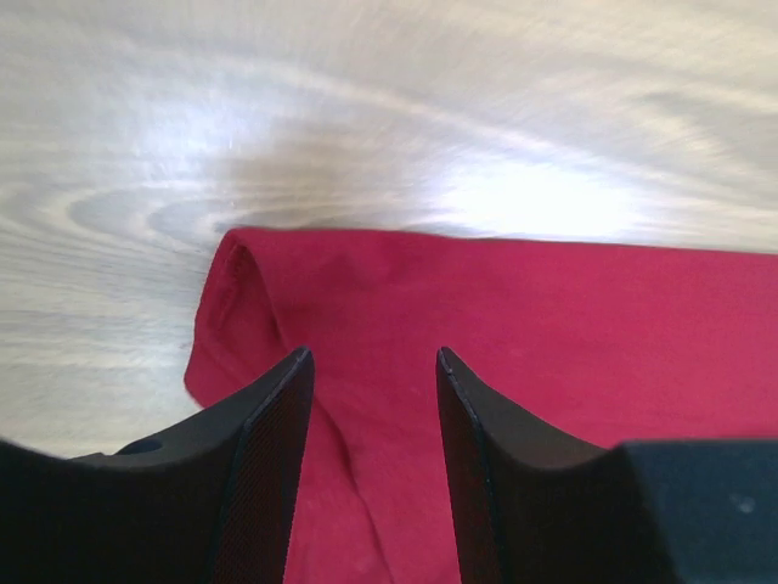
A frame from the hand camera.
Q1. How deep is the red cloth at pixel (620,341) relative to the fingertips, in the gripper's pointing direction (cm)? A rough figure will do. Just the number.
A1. 5

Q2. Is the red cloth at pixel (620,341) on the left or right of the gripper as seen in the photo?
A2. right

